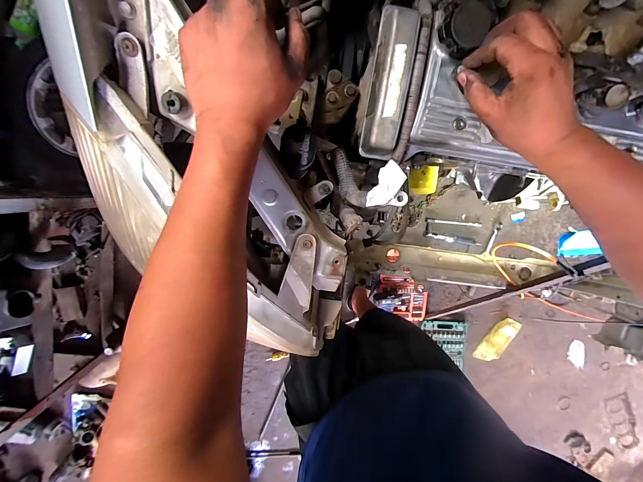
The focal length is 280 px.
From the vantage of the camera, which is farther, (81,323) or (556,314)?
(556,314)

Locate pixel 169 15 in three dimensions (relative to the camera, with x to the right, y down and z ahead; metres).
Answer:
(-0.145, -0.214, 0.264)

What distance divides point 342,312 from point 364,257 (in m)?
0.633

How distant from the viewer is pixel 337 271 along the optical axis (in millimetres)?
369

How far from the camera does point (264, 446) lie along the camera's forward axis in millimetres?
1493

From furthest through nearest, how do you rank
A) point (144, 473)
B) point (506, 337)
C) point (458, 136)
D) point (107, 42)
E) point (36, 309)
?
1. point (506, 337)
2. point (36, 309)
3. point (458, 136)
4. point (107, 42)
5. point (144, 473)

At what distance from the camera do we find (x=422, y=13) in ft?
1.181

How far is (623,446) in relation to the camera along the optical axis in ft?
5.341

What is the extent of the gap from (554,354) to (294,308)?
6.080 ft

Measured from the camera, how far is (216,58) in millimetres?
230

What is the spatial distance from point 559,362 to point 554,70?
1911mm

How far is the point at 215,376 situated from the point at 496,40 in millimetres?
413

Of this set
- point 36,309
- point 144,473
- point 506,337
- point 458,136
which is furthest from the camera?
point 506,337

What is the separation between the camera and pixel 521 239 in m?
1.419

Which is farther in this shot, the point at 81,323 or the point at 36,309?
the point at 81,323

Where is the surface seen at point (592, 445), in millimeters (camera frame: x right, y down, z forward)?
(1615, 1218, 1654)

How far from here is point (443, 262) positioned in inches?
35.11

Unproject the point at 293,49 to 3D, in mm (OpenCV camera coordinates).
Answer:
(-26, -178, 258)

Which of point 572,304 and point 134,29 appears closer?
point 134,29

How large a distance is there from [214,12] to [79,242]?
129.2 cm

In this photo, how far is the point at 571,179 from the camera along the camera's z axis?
303mm

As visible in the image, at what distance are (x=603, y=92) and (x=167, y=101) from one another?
0.520 metres

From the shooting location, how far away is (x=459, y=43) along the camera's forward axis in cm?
32.7
